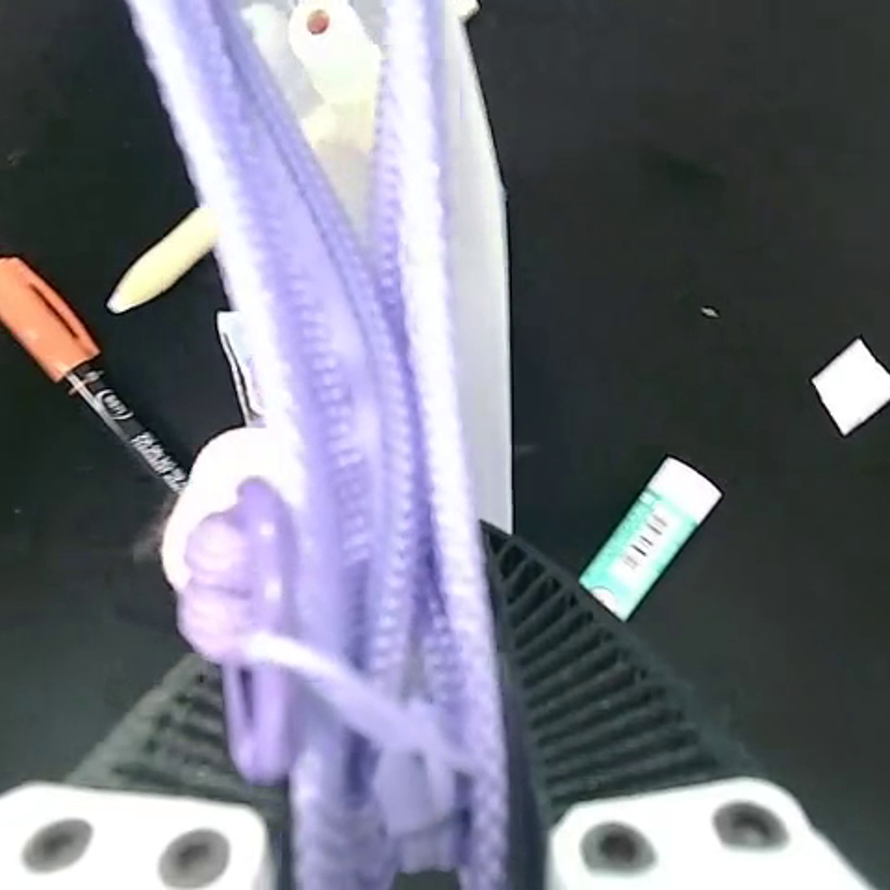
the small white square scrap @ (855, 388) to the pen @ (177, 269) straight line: 0.228 m
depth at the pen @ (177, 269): 0.263 m
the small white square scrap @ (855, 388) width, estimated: 0.024 m
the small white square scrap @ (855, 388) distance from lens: 0.290 m
